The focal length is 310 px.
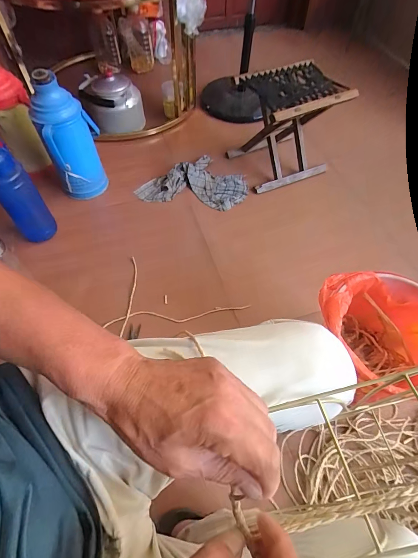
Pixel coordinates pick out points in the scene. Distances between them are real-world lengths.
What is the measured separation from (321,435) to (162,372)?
0.602m

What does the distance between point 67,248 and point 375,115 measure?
147.4cm

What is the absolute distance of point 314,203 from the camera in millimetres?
1108

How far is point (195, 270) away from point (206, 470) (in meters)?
0.721

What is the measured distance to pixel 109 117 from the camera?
1213mm

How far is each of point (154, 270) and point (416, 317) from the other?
2.216ft

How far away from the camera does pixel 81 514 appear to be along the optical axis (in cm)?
26.3

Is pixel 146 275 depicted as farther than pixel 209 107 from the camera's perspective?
No

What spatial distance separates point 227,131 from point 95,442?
1.304 metres

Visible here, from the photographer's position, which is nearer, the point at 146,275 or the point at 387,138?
the point at 146,275

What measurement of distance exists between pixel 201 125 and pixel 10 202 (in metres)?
0.840

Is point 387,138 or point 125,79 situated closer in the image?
point 125,79

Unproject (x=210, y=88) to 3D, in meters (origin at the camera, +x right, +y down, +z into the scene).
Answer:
(0.009, -0.890, 1.426)

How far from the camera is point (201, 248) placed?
96.0cm

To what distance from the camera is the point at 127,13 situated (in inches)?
57.64

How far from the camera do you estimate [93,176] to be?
3.408 feet

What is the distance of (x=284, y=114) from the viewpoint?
892mm

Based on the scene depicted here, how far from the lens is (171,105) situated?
1.366 meters

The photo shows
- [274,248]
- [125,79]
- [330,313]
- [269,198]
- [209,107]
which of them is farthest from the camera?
[209,107]

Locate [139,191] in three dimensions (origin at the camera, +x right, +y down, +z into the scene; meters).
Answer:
(-0.254, -0.317, 1.112)

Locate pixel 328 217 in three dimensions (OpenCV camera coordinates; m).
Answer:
(0.424, -0.218, 1.081)

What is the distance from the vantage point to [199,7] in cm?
107.2

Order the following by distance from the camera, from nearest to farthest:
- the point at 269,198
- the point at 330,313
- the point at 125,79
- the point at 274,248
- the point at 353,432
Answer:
the point at 330,313 → the point at 353,432 → the point at 274,248 → the point at 269,198 → the point at 125,79
